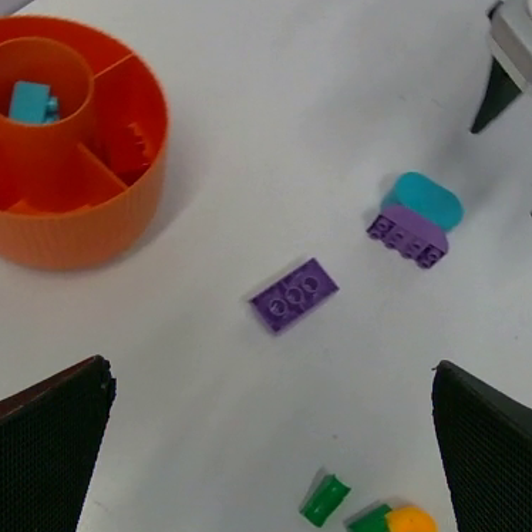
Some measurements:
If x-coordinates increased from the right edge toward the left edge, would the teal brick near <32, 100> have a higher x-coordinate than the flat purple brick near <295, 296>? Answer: yes
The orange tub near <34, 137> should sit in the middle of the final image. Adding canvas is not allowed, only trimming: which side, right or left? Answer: right
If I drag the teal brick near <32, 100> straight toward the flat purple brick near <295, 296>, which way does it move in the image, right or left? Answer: right
